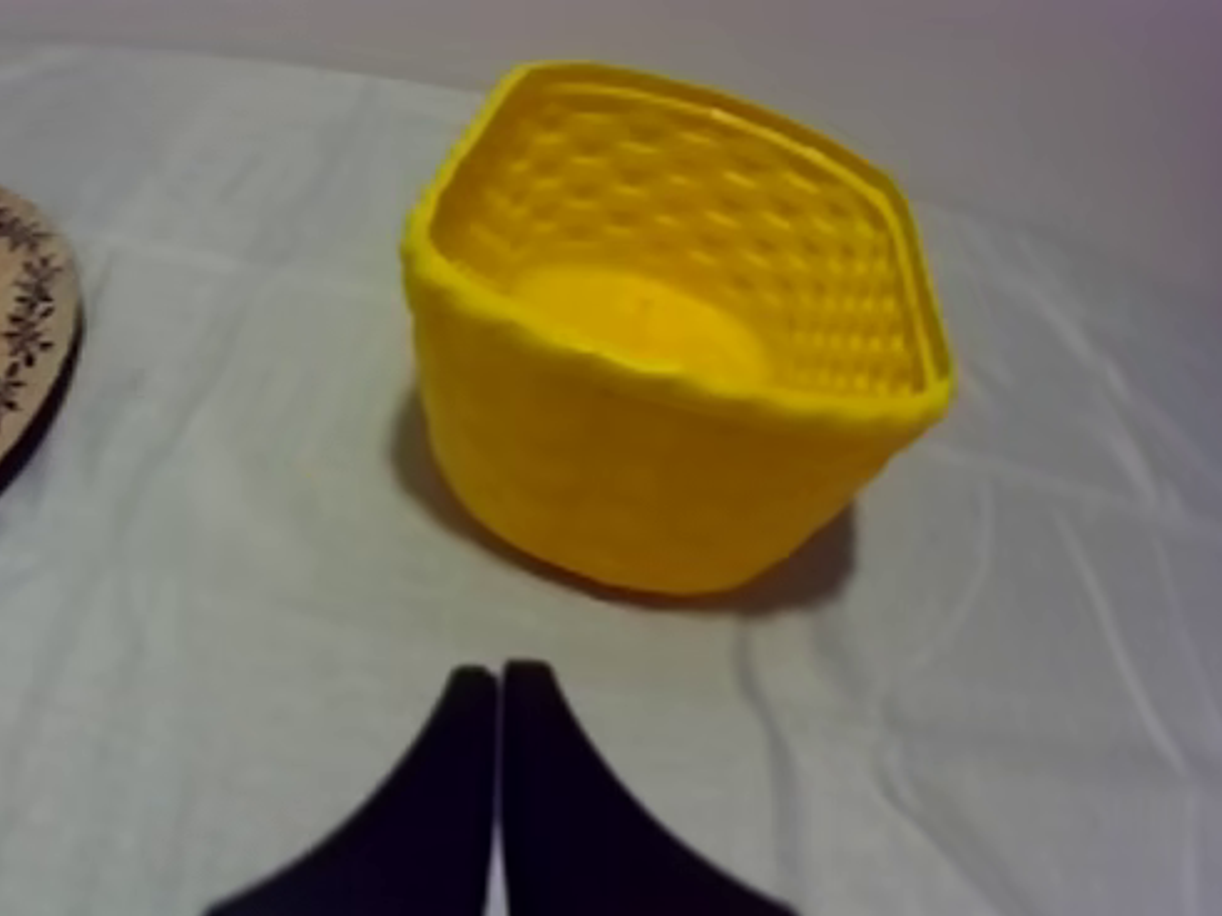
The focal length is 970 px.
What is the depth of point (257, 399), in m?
0.37
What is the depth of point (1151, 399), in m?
0.52
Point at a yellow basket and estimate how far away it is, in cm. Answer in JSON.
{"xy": [732, 421], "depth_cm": 26.1}
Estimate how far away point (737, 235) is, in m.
0.44
